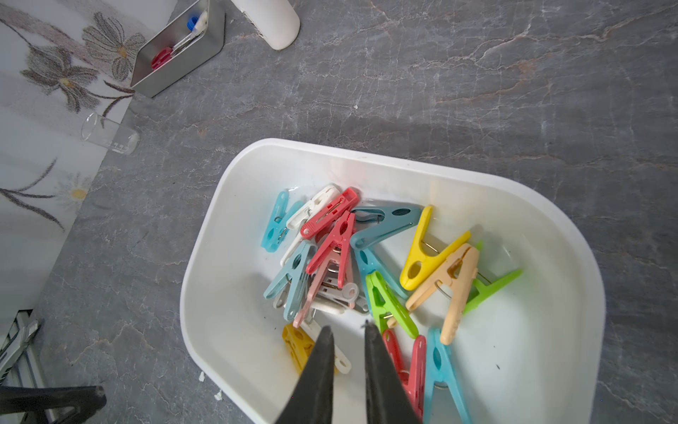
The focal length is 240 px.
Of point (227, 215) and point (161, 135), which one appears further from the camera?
point (161, 135)

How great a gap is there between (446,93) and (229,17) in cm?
39.3

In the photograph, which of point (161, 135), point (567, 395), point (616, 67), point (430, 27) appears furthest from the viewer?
point (161, 135)

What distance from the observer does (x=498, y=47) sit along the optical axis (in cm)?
19.8

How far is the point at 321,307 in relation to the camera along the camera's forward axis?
0.193m

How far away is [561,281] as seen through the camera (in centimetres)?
11.8

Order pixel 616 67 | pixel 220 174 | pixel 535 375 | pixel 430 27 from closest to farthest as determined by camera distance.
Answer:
1. pixel 535 375
2. pixel 616 67
3. pixel 430 27
4. pixel 220 174

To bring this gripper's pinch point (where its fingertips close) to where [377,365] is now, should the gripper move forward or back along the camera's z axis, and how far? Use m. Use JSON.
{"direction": "back", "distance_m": 0.022}

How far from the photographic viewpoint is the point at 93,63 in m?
0.466

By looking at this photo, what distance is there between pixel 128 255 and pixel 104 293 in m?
0.068

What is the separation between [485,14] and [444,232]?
0.185m

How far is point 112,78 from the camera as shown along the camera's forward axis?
19.41 inches

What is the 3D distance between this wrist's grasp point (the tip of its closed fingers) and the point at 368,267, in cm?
9.3

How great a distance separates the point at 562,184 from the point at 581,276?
0.287 feet

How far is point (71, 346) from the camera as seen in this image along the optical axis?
1.228ft

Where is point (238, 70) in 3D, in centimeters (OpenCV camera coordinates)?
(-15.4, -18.4, 35.2)

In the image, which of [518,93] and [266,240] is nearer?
[518,93]

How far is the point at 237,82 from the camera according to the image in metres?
0.346

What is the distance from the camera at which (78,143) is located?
480mm

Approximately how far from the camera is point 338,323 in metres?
0.199

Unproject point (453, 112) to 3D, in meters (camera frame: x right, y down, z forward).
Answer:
(0.092, -0.072, 0.202)

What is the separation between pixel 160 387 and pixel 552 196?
0.418 metres

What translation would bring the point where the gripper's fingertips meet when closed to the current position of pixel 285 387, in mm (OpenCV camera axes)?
(-41, 69, 73)

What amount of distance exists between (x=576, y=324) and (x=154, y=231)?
0.450 meters

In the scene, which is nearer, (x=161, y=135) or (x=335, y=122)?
(x=335, y=122)

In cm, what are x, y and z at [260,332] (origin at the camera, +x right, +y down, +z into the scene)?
(-7.5, 10.7, 21.5)

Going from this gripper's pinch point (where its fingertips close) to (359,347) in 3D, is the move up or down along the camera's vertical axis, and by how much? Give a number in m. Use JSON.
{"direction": "down", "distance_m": 0.053}
